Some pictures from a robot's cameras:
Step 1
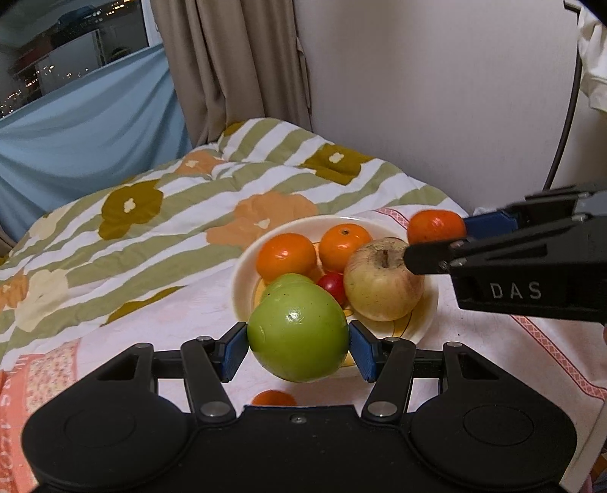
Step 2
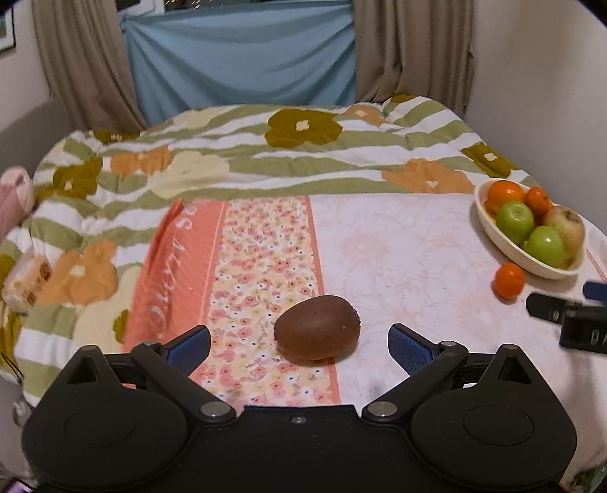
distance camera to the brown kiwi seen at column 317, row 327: 20.2 centimetres.
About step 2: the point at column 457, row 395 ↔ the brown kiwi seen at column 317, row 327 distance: 14.4 centimetres.
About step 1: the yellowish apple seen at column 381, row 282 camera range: 21.3 centimetres.
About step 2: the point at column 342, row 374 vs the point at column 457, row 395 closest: The point at column 457, row 395.
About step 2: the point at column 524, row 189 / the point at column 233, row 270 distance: 45.1 centimetres.
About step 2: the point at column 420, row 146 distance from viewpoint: 80.8 centimetres.
